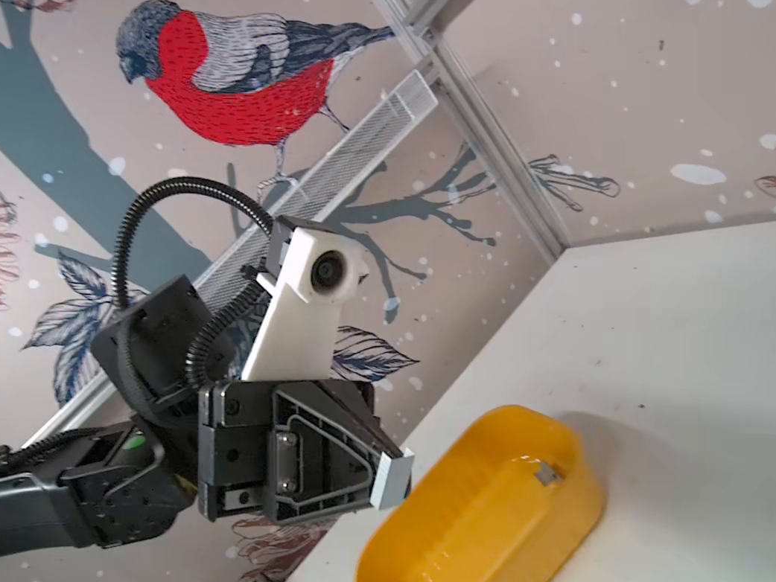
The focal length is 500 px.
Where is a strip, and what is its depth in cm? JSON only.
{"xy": [395, 479], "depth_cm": 19.6}
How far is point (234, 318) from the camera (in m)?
0.298
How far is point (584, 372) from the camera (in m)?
0.591
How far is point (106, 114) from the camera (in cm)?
66.7
